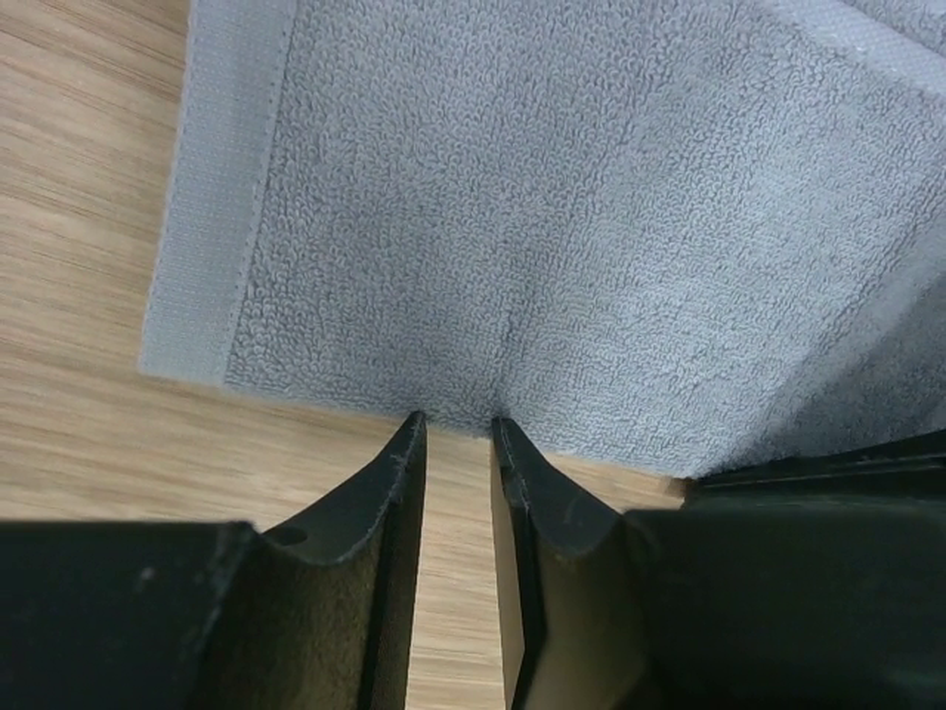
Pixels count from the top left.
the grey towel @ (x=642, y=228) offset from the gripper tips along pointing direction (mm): 29
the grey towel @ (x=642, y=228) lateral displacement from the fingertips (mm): 43 to the right
